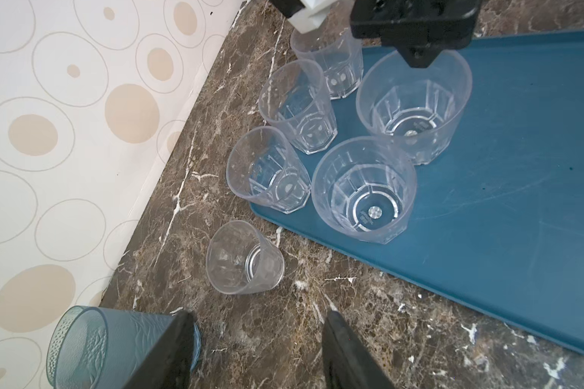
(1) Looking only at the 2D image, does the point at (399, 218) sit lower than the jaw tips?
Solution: No
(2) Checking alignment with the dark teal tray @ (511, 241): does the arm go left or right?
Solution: Right
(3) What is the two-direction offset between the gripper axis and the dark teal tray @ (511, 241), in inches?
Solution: 8.6 inches to the right, 2.2 inches down
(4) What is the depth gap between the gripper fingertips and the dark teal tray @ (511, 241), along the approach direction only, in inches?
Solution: Approx. 4.3 inches
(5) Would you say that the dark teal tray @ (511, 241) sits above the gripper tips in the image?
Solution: Yes
